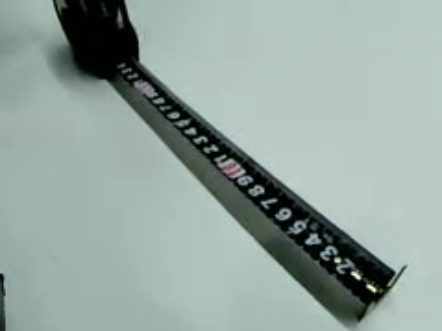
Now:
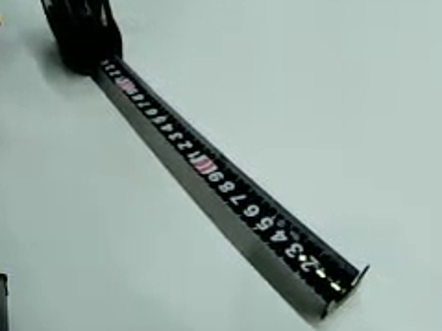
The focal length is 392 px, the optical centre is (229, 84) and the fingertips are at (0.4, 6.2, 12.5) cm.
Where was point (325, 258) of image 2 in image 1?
[361, 260]
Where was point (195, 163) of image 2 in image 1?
[222, 167]
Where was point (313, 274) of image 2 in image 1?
[349, 276]
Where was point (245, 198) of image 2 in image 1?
[276, 202]
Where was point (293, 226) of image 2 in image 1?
[326, 229]
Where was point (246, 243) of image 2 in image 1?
[279, 246]
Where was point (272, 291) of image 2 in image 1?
[306, 293]
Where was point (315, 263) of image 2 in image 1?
[350, 265]
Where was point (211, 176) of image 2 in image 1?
[240, 180]
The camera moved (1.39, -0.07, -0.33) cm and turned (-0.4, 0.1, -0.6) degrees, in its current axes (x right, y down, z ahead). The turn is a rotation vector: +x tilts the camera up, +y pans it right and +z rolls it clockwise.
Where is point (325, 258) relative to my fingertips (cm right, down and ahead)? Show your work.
Match in image 1: (361, 260)
Lens distortion: too large to triangulate
Depth: about 16.0 cm
Right of the camera: about 4.3 cm
Down from the camera: about 7.8 cm
From the fingertips = (right, down, depth) - fingertips = (4.3, 7.8, 16.0) - (0.4, 6.2, 12.5) = (3.9, 1.6, 3.5) cm
Would closing now pinch that exact spot? no
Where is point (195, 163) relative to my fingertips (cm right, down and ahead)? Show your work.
Match in image 1: (222, 167)
Lens distortion: small
Corrected for the turn = (222, 167) rotated by (0.4, -0.1, 0.6) degrees = (220, 164)
Parallax in x = 220 - 195 = 25 px
Pixels from centre = 220 - 229 = -9 px
Depth = (focal length * move right - pixels from centre * move ahead) / parallax = (392 * 1.39 - (-9) * (-0.33)) / 25 = (544.88 - 2.97) / 25 = 541.91 / 25 = 21.7 cm
Right of the camera = (x - centre x) * depth / focal length = (195 - 229) * 21.7 / 392 = -1.9 cm
Down from the camera = (y - centre y) * depth / focal length = (163 - 84) * 21.7 / 392 = 4.4 cm
From the fingertips = (right, down, depth) - fingertips = (-1.9, 4.4, 21.7) - (0.4, 6.2, 12.5) = (-2.3, -1.8, 9.2) cm
Would closing now pinch that exact spot? no
